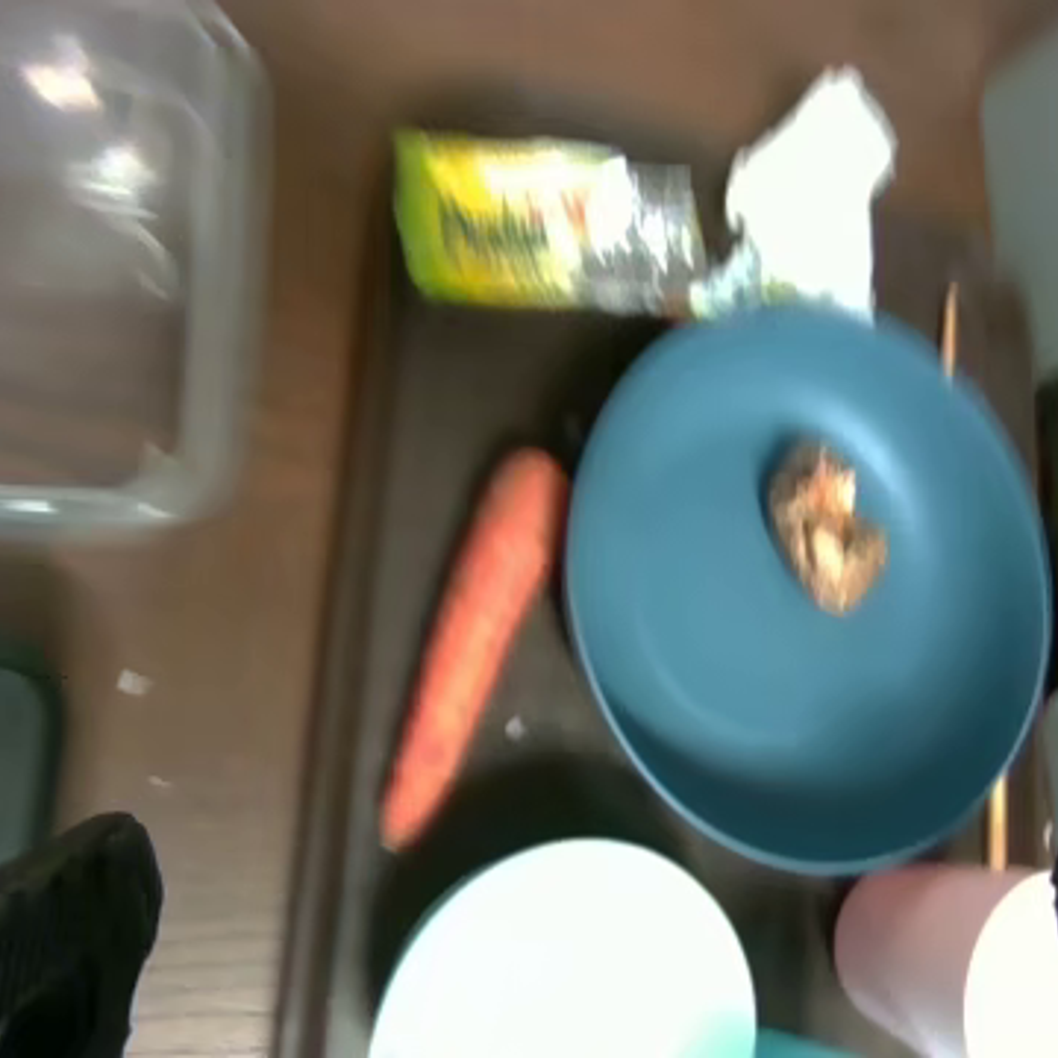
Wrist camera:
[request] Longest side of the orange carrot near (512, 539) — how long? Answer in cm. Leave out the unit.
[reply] 13.4
